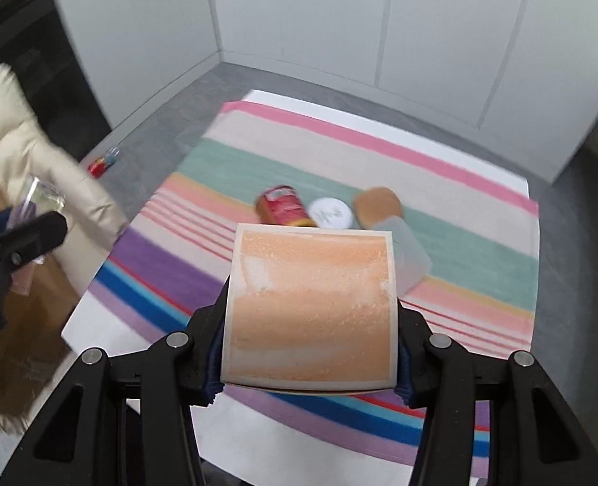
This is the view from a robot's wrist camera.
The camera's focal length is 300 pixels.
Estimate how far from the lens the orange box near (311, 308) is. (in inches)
Estimated at 3.2 in.
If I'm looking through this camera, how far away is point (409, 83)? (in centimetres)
Roughly 102.2 cm.
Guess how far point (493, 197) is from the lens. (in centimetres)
I'd say 38.7 cm.
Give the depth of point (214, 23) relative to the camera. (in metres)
Its depth is about 1.208 m.
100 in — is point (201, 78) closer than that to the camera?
Yep
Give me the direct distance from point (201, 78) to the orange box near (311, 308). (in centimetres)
Estimated: 162.7 cm.
